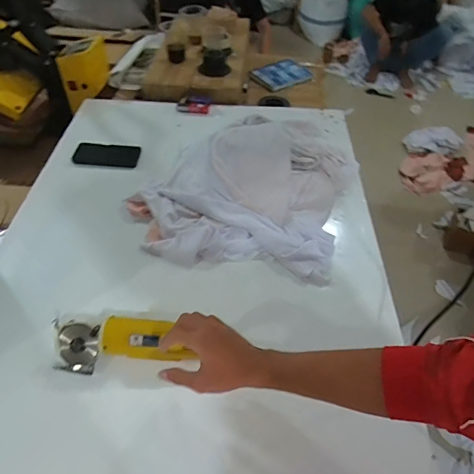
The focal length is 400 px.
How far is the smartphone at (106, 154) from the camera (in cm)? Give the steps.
Edge pixels: (74, 153), (139, 158)
Physical span parallel to the image plane ≈ 16.9 cm
Apparent span = √((139 − 74)² + (158 − 153)²) = 65 px
Distance from the camera = focal length × physical span / apparent span = 400 × 16.9 / 65 = 104.0 cm
